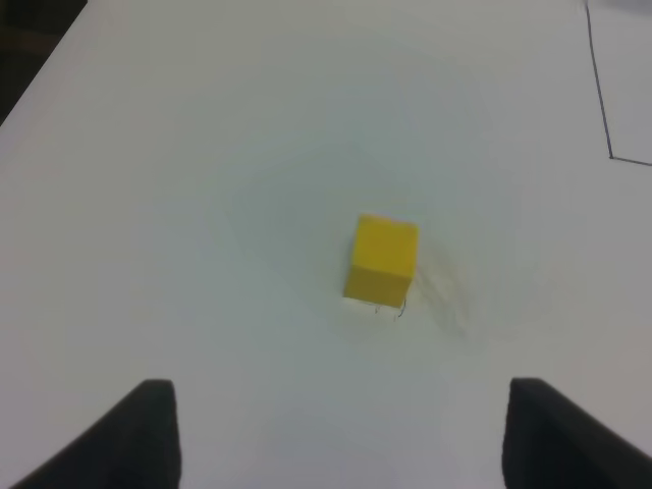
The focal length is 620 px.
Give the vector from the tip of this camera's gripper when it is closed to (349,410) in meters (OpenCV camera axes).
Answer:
(0.007, 0.064, 0.235)

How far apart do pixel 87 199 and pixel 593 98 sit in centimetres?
41.2

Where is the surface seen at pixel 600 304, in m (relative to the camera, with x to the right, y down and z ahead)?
(0.180, 0.037, 0.418)

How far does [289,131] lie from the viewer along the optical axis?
18.44 inches

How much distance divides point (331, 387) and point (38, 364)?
167mm

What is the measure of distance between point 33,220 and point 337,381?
0.725ft

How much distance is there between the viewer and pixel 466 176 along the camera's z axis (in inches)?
18.31

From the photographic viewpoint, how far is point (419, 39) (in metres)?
0.54

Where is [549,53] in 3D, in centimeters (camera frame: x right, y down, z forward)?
(19.4, -17.3, 55.4)

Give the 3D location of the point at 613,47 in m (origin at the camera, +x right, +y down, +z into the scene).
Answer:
(0.259, -0.184, 0.572)

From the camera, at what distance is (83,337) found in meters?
0.36

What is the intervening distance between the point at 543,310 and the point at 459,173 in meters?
0.12

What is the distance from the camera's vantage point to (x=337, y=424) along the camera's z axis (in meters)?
0.35

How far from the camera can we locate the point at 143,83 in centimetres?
47.8

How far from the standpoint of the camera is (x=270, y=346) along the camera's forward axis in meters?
0.37

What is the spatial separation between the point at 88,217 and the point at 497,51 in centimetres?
36.9

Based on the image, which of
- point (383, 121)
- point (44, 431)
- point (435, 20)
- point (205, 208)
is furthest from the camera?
point (435, 20)

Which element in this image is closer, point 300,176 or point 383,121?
point 300,176

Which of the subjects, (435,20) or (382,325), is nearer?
(382,325)

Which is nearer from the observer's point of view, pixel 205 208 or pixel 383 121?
pixel 205 208

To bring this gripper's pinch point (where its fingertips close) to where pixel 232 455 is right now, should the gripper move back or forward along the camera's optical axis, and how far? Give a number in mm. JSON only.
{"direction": "forward", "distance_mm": 214}

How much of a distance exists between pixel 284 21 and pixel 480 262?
0.27m

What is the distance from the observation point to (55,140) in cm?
43.8

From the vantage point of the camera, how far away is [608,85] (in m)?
0.54

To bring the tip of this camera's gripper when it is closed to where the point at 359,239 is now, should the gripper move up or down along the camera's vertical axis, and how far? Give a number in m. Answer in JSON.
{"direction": "up", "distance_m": 0.035}

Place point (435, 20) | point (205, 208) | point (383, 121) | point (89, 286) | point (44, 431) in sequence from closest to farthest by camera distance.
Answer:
point (44, 431)
point (89, 286)
point (205, 208)
point (383, 121)
point (435, 20)

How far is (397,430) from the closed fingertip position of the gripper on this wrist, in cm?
24.6
